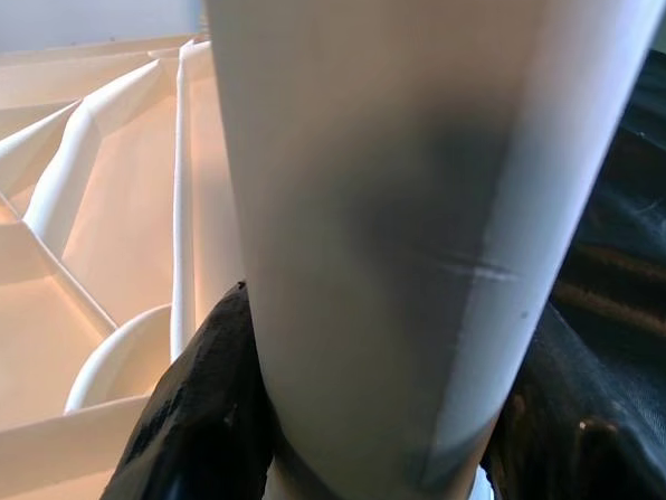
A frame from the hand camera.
The depth of the point at (503, 463) is 62 mm.
Along the camera's viewing axis, the point at (297, 351) is 56 mm out.
In the real scene, the point at (354, 498) and the point at (172, 371) are separated by 31 mm, point to point.
From where the picture was taken, the point at (202, 362) is about 63 mm away.
The camera sees the point at (172, 371) at a depth of 65 mm.
The distance from the camera to the point at (354, 498) is 64 mm.
In camera coordinates, the point at (440, 493) has a depth of 64 mm.
The distance from the camera to the point at (546, 392) is 57 mm.
